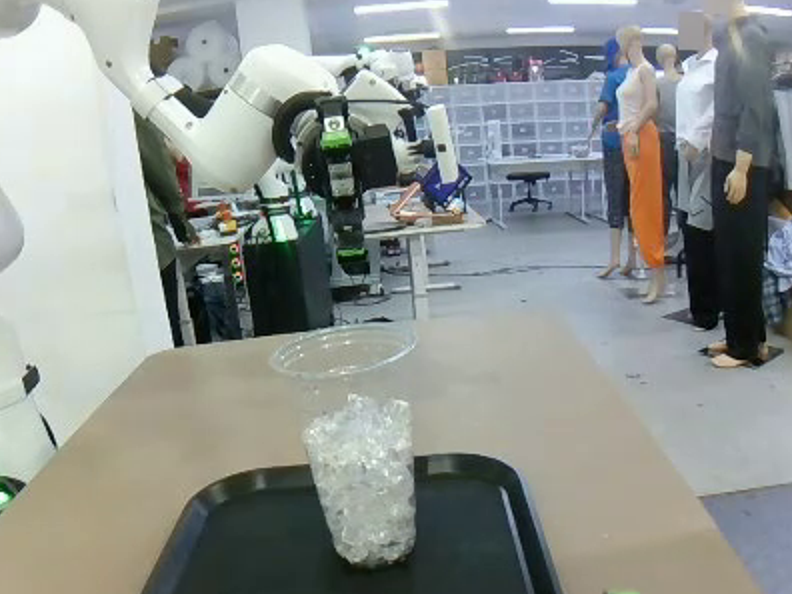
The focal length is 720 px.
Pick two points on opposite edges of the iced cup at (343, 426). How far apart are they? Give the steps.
True span ≈ 15.2 cm
Opposite edges: (343, 329), (343, 557)
Apparent span = 557 - 329 = 228 px
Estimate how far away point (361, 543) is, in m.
0.46
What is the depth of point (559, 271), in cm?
496.9
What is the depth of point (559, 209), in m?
5.82
